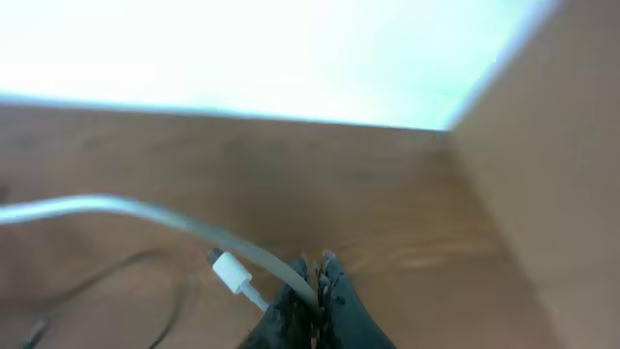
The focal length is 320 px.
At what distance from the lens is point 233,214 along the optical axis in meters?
0.539

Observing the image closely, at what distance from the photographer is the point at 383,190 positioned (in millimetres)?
665

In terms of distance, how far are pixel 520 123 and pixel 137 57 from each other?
28.22 inches

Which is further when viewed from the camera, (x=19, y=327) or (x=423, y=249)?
(x=423, y=249)

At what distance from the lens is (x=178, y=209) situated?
51.7cm

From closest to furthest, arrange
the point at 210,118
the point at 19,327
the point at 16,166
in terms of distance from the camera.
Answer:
1. the point at 19,327
2. the point at 16,166
3. the point at 210,118

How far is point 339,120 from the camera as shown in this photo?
2.391 feet

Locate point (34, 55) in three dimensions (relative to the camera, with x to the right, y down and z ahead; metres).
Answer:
(-0.422, -0.182, 0.482)

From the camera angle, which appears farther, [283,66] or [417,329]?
[283,66]

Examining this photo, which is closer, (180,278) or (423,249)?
(180,278)

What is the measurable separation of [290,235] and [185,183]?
20.4 cm

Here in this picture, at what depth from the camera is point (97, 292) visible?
41.3 centimetres

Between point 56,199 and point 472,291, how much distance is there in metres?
0.711

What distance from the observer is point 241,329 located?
0.432 meters

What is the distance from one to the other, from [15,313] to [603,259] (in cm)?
83.3

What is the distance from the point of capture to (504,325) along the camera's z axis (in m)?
0.544

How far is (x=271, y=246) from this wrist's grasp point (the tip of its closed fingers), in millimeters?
438

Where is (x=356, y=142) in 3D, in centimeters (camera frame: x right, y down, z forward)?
(11.7, -7.1, 73.6)

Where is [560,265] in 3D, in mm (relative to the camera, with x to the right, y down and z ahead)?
(452, 164, 555)

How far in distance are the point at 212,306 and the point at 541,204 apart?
60.2cm

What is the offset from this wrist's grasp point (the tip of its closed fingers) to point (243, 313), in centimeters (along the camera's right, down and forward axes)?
(-9.0, 16.5, 35.1)

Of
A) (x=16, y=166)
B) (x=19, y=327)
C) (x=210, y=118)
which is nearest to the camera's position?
(x=19, y=327)

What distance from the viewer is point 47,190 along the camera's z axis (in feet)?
1.569

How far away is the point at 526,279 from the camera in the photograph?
61.3 cm

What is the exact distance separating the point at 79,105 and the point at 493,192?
2.760 ft

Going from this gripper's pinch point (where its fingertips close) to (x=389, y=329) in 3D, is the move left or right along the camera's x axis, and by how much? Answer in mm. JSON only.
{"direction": "right", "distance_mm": 129}

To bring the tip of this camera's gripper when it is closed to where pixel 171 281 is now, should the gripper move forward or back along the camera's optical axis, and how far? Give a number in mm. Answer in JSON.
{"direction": "forward", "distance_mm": 352}
